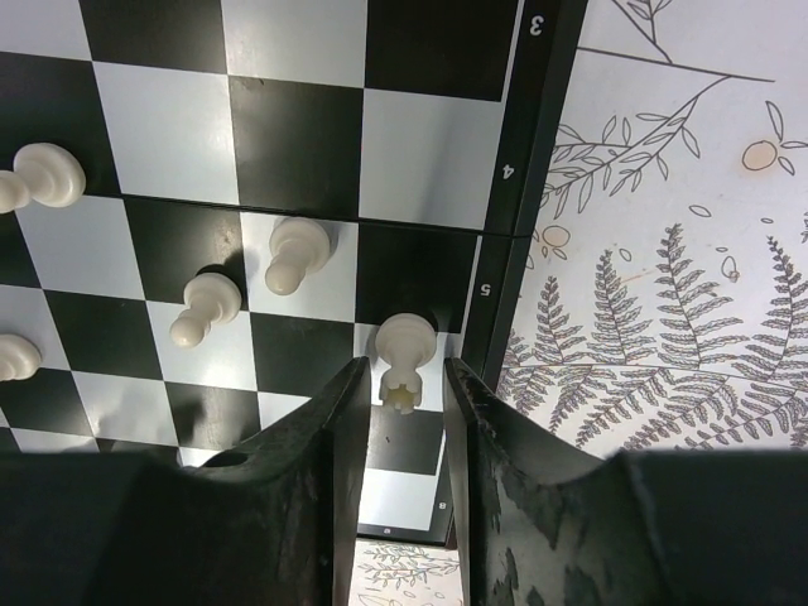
Suppose the cream-white rook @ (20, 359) leans over sideways onto the white pawn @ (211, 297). Which side of the cream-white rook should be propped, right or left, camera's view?

right

If you cut out the white pawn and the cream-white rook and pasted them in a row reversing their left-to-right order, which would be leftmost, the cream-white rook or the white pawn?

the white pawn

